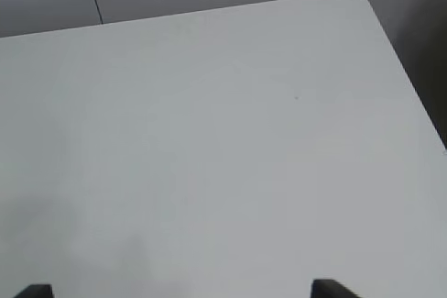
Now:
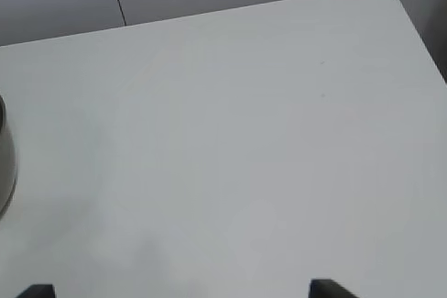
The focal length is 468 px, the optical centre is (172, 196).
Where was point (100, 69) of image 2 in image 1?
[72, 66]
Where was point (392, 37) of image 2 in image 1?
[360, 41]
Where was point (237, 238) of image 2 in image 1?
[206, 238]
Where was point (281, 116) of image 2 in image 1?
[252, 118]
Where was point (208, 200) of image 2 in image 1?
[178, 200]
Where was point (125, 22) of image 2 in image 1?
[102, 19]
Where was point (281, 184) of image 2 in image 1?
[250, 185]
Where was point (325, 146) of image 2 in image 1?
[294, 147]
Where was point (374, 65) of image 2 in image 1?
[342, 69]
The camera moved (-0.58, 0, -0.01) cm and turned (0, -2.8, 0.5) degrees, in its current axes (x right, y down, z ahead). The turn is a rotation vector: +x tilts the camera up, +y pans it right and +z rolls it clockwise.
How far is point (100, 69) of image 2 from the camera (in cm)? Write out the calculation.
Same point in image 1: (72, 66)
Lens distortion: small
With the camera's turn undone = (72, 66) rotated by (0, 2.8, -0.5) degrees = (95, 68)
Shift in x = 95 - 100 = -5 px, too small to triangulate
Depth by eye: about 56.4 cm
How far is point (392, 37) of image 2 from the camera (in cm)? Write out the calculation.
Same point in image 1: (360, 41)
Lens distortion: small
With the camera's turn undone = (360, 41) rotated by (0, 2.8, -0.5) degrees = (386, 36)
Shift in x = 386 - 392 = -6 px, too small to triangulate
Depth by eye: about 51.6 cm
